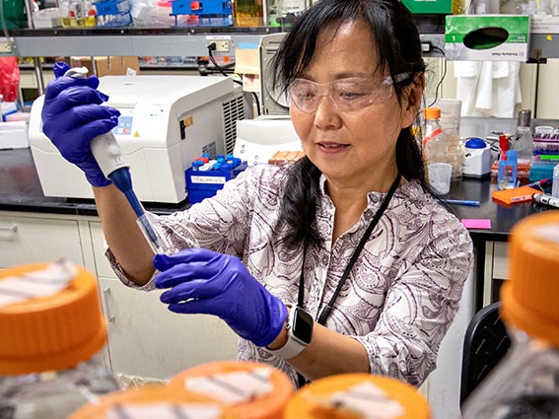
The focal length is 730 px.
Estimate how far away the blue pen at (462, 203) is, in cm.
249.0
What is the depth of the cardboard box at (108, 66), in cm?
389.1
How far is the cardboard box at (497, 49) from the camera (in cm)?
240.6
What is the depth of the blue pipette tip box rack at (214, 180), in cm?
258.0
